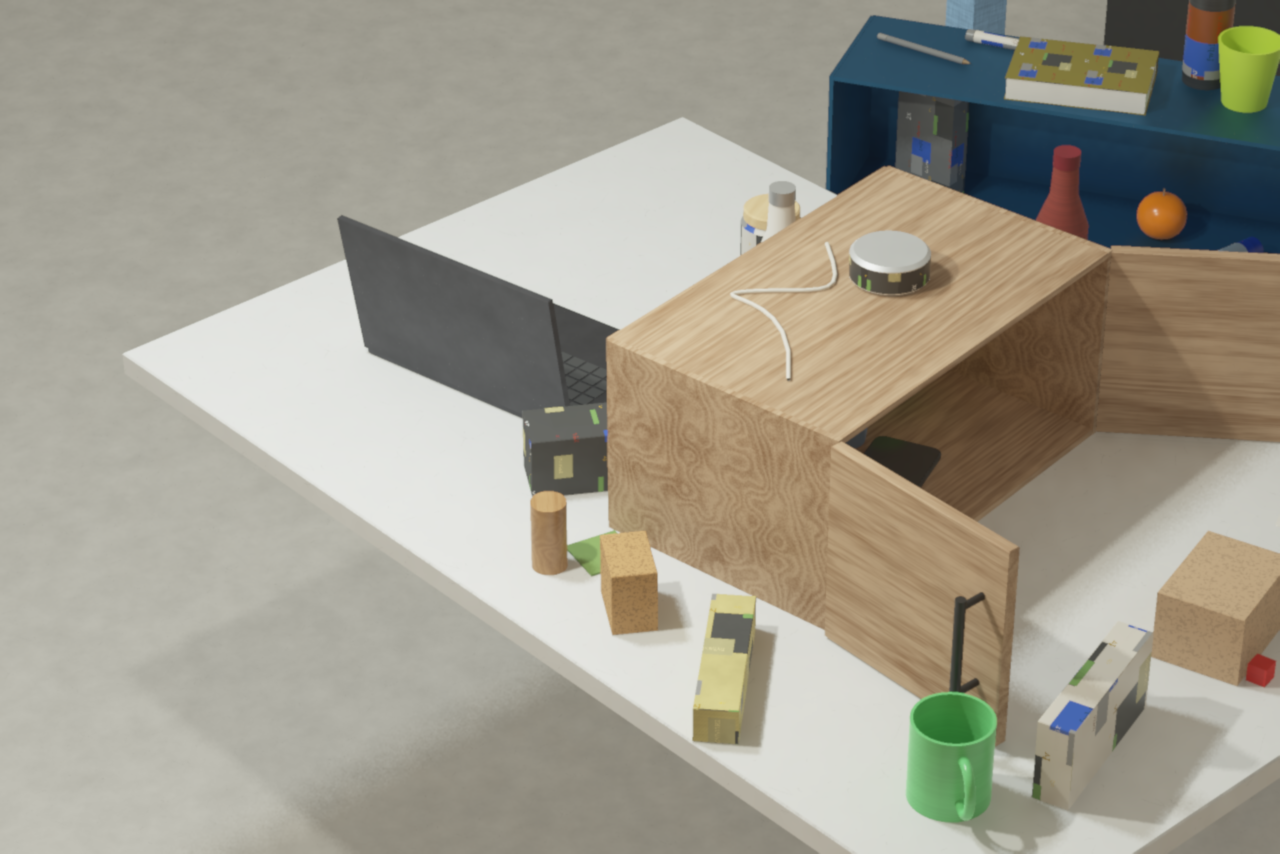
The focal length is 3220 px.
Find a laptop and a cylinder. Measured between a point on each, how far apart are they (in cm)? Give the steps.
Laptop: at (471, 326), depth ~ 353.1 cm
Cylinder: at (548, 533), depth ~ 329.8 cm
Gap across the image ~ 23.7 cm
Depth gap = 353.1 - 329.8 = 23.3 cm
Distance = sqrt(gap across the image**2 + depth gap**2) = sqrt(23.7**2 + 23.3**2) = 33.2 cm
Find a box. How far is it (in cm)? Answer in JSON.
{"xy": [1092, 715], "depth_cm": 299.0}
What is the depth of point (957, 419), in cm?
356.1
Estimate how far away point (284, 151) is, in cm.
595.7
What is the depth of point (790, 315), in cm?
331.5
